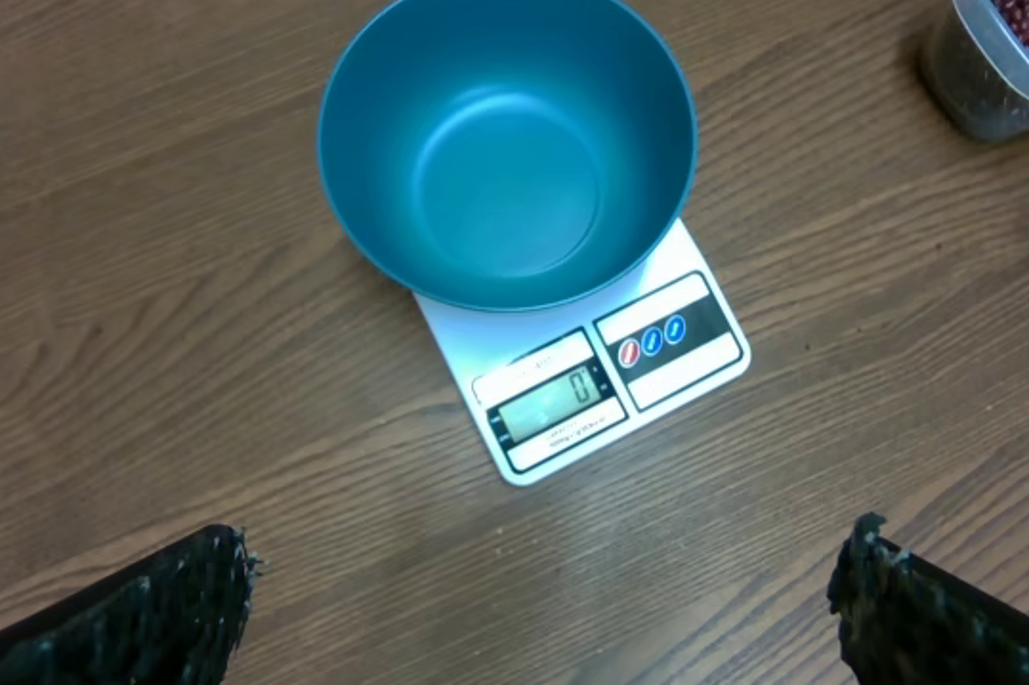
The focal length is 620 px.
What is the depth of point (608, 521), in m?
0.34
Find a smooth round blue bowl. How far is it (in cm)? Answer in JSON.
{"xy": [506, 119], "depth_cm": 34.5}
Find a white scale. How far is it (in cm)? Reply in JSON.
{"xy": [575, 371], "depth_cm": 33.3}
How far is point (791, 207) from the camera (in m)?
0.38
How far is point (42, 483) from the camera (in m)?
0.33
